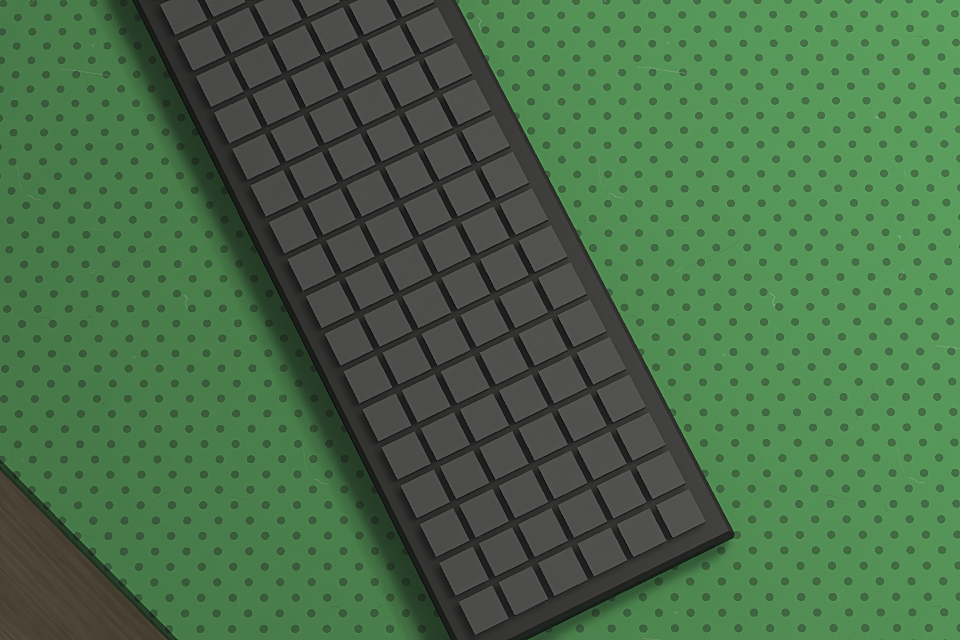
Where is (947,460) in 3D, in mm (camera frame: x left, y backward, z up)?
(-205, -1565, -62)

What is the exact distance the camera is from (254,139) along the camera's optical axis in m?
1.590

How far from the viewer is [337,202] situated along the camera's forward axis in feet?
5.190

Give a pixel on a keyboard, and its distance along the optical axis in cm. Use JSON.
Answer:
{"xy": [443, 303], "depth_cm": 156.9}

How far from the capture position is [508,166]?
5.200ft

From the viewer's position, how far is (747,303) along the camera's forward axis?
1.585m

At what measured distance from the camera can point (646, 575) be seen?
1541 millimetres

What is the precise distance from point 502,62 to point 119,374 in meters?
0.223

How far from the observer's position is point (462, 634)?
153.4cm

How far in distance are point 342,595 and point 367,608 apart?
12 mm

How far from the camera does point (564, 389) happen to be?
5.113 feet

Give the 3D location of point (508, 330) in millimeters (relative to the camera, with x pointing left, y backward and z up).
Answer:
(-12, -1566, -5)

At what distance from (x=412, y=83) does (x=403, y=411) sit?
151 mm

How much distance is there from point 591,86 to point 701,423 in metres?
0.163

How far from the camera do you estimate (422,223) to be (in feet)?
5.180
